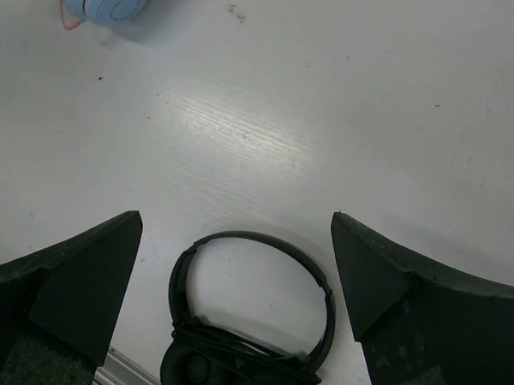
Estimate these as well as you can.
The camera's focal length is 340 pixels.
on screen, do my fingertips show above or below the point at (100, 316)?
above
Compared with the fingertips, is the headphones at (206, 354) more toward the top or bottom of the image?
bottom
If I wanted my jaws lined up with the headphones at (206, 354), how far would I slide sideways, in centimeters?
left by 3.1
